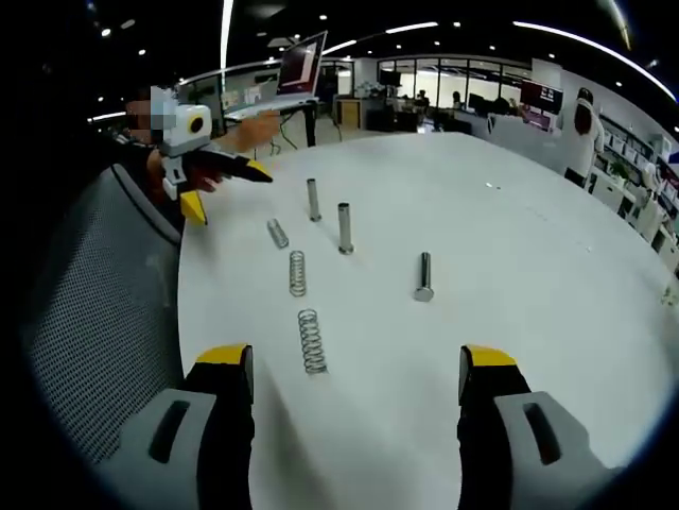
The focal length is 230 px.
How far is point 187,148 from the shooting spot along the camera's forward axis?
22.9 centimetres

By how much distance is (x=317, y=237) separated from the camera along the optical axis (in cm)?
28.2

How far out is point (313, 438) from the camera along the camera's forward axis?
10.9cm

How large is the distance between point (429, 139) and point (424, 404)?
855 mm

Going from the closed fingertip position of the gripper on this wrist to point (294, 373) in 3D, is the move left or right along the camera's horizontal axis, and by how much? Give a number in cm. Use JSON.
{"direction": "left", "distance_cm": 4.4}

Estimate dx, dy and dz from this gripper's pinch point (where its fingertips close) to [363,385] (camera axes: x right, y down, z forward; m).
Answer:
(0.007, 0.033, 0.015)

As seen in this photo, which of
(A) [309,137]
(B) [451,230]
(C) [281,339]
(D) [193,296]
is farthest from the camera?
(A) [309,137]

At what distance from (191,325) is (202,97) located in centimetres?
572.7

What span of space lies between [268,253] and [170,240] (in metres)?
0.19

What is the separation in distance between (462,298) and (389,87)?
5.11 meters

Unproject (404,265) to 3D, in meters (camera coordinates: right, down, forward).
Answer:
(0.061, 0.014, 0.237)

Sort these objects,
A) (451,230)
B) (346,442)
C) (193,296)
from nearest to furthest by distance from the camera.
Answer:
1. (346,442)
2. (193,296)
3. (451,230)

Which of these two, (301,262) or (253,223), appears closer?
(301,262)

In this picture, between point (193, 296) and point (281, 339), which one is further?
point (193, 296)

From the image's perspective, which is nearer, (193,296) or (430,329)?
(430,329)

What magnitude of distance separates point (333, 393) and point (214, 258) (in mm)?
223

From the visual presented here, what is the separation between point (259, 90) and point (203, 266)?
553.6cm

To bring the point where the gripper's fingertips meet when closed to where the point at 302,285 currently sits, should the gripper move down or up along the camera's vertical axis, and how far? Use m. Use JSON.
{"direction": "up", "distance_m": 0.029}

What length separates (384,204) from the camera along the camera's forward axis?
34.4 centimetres

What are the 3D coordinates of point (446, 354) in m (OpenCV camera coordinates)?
(0.078, 0.081, 0.154)

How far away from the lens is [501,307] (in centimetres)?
18.1

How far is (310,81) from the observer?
548 mm

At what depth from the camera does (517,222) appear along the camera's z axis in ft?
1.00

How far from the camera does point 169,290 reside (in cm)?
22.9

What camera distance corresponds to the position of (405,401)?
0.420 feet

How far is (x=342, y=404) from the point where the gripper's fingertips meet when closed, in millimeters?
44

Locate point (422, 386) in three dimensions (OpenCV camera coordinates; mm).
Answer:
(54, 97, 135)
